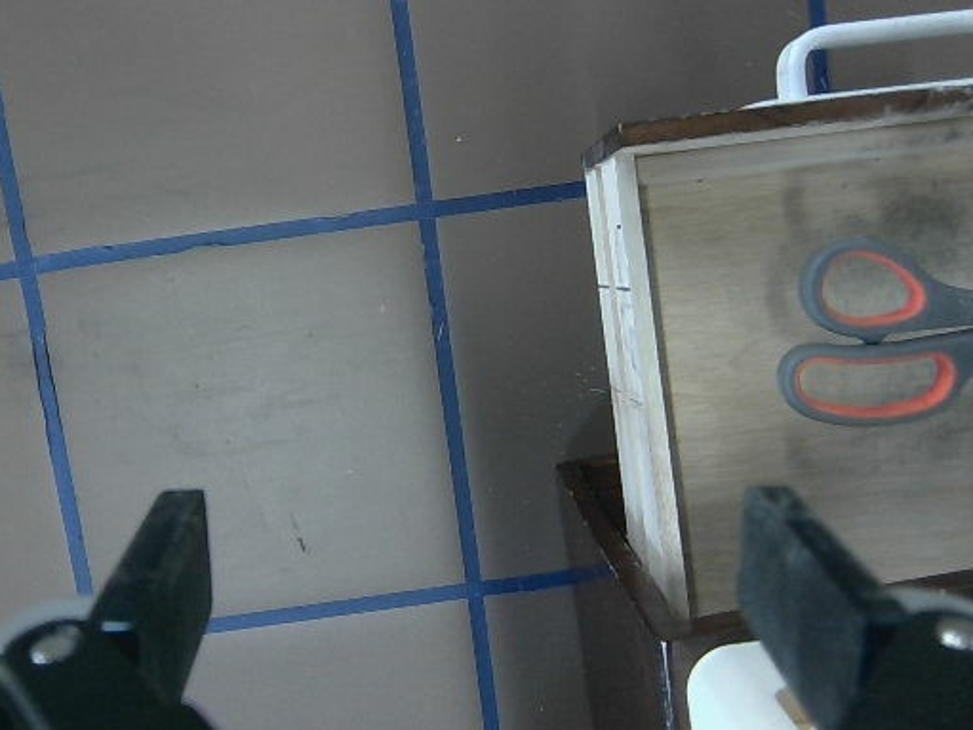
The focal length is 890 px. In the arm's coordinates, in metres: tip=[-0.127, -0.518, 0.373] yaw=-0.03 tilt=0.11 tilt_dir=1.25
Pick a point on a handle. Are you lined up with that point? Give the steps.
Handle: at (933, 304)
Where the gripper would land: (424, 281)
Gap right in the picture: about 0.235 m
Gap up in the picture: about -0.003 m
Picture right, in the arm's axes = (cos(yaw), sin(yaw)) = (cos(-0.03), sin(-0.03)) = (1.000, -0.030)
Picture up, in the arm's axes = (-sin(yaw), cos(yaw)) = (0.030, 1.000)
Move = gap right * picture right + gap up * picture up = 0.235 * (1.000, -0.030) + (-0.003) * (0.030, 1.000) = (0.235, -0.010) m
New position = tip + move = (-0.127, -0.518) + (0.235, -0.010) = (0.108, -0.528) m
Length of the move = sqrt(0.235^2 + (-0.010)^2) = 0.235 m
Lined up (within 0.02 m)? 0.235 >= 0.02, so no
